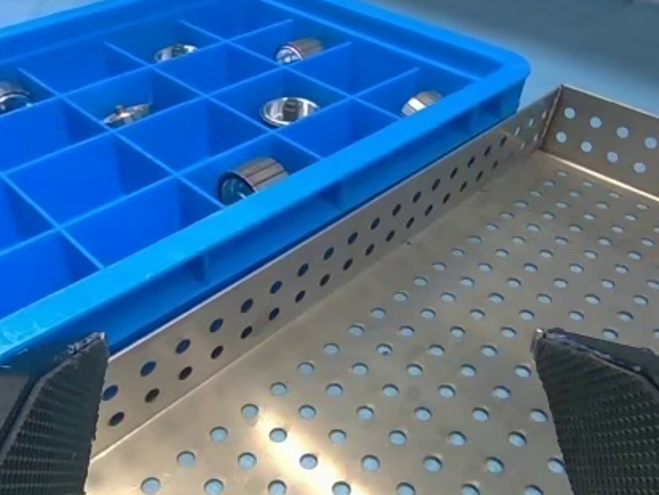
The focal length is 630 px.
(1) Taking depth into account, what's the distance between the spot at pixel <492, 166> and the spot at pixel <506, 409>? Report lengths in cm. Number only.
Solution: 16.5
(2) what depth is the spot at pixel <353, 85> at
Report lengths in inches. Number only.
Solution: 17.5
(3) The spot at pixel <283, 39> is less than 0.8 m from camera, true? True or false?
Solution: true
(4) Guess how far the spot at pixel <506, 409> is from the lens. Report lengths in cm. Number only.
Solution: 25.8
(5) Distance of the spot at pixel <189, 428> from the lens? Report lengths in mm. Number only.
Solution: 236
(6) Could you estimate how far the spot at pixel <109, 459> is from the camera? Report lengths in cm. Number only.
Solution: 22.1
